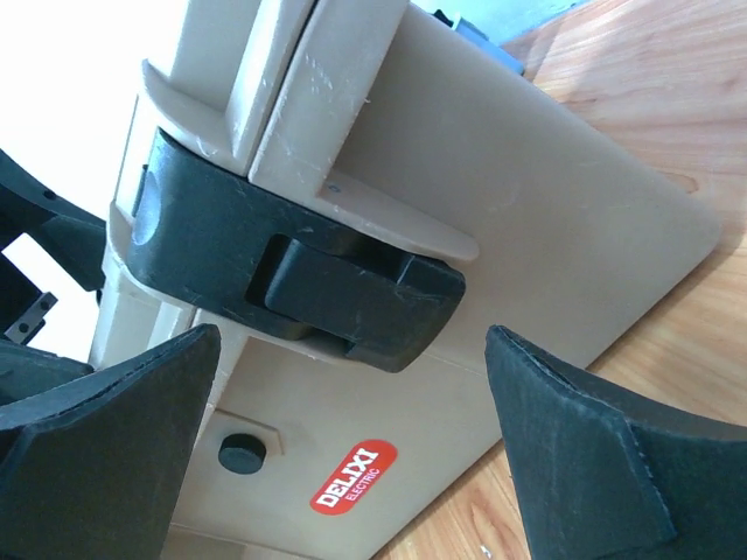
Is the Euclidean distance from the gripper fingertips to the red label greater than 11 inches? Answer yes or no. Answer: no
where is the black latch near 218,244 relative to the red label near 369,460 in camera left/right, up/down, forward/back terms? A rough figure will do. Answer: 2 inches to the left, 4 inches up and 4 inches back
